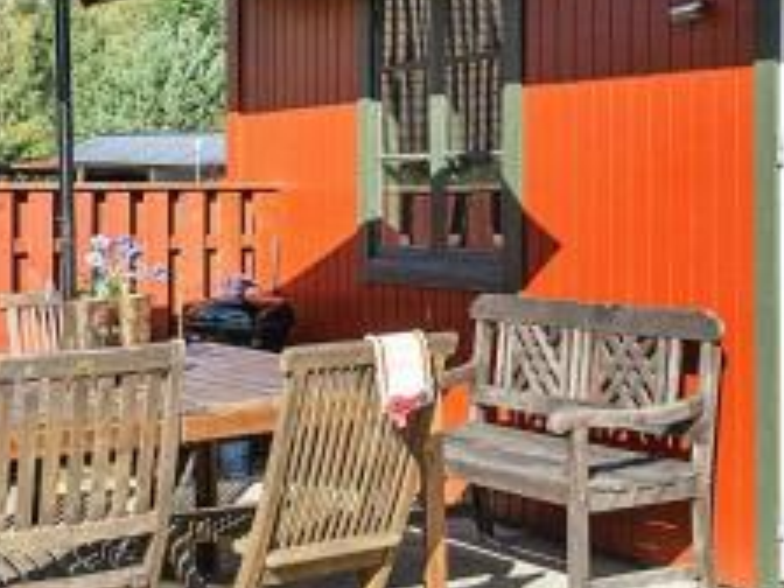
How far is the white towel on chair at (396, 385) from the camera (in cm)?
397.7
